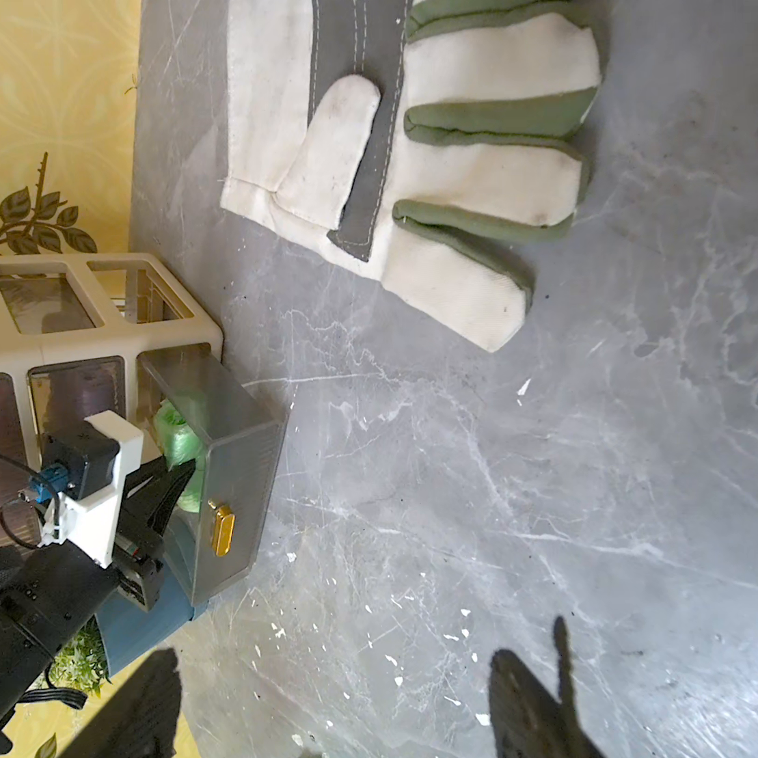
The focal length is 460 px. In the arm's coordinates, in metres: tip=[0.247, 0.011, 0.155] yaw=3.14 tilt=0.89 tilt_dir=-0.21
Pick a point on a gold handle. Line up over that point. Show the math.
Gold handle: pixel (223, 519)
Spot straight below the gripper: (615, 471)
Gap right in the picture ~ -0.239 m
Gap up in the picture ~ -0.106 m
Picture right, in the arm's axes = (cos(yaw), sin(yaw)) = (cos(3.14), sin(3.14)) = (-1.000, 0.002)
Picture up, in the arm's axes = (-sin(yaw), cos(yaw)) = (-0.002, -1.000)
Move = gap right * picture right + gap up * picture up = -0.239 * (-1.000, 0.002) + (-0.106) * (-0.002, -1.000) = (0.239, 0.106) m
New position = tip + move = (0.247, 0.011) + (0.239, 0.106) = (0.486, 0.117) m
Distance to move = sqrt(0.239**2 + 0.106**2) = 0.261 m
Lined up before the move (within 0.02 m)? 0.261 >= 0.02, so no
